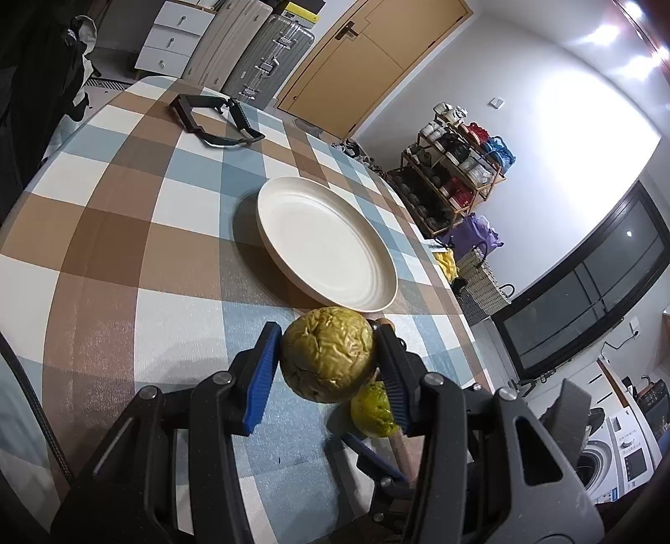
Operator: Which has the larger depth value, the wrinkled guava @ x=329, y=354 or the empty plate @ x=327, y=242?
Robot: empty plate
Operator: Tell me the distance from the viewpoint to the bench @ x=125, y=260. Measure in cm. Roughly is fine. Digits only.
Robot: 14
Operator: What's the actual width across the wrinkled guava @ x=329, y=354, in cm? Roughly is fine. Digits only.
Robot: 4
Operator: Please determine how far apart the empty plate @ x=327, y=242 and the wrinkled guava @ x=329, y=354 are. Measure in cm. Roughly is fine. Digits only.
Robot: 22
